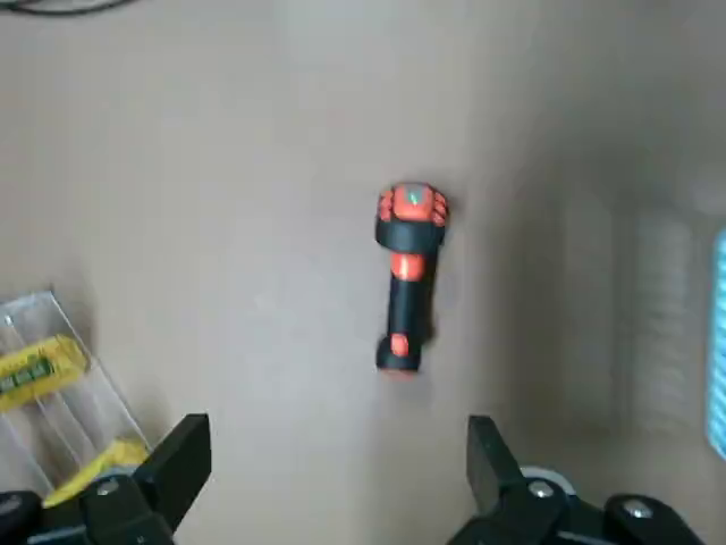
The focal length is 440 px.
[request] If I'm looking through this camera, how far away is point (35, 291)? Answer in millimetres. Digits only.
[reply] 558
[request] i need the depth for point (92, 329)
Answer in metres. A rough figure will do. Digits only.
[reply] 0.56
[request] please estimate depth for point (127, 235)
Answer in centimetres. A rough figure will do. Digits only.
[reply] 53
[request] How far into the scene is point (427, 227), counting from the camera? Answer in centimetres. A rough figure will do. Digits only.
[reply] 42
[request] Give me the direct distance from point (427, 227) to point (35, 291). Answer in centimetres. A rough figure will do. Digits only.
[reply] 50
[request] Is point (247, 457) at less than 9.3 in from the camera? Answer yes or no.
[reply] no
